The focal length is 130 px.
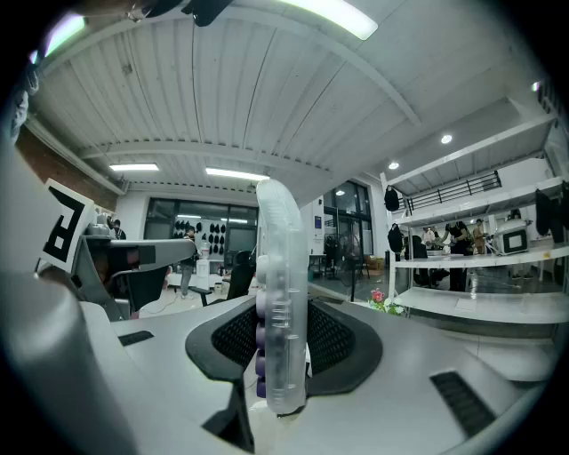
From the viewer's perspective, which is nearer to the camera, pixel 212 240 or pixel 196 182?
pixel 196 182

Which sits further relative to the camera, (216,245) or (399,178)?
(216,245)

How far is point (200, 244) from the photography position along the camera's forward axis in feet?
10.48

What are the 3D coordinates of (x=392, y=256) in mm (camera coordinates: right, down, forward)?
(1037, 265, 1094)

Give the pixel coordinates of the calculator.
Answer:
(282, 303)

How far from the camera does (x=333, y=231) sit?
521.7cm

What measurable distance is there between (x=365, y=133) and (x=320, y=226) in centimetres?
337.2

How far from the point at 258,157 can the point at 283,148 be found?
18.01 inches

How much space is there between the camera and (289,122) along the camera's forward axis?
155.7 cm

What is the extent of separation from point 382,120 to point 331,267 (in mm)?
4246

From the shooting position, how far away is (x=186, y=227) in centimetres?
338.3

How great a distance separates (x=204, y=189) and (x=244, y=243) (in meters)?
1.94

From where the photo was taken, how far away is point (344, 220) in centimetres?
554.1

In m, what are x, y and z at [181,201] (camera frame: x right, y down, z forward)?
(-3.171, -0.850, 3.443)

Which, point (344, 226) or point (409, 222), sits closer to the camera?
point (409, 222)

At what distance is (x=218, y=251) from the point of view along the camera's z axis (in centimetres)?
361.3

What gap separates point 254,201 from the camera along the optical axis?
3.94m

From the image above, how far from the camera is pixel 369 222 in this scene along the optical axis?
6.15 metres
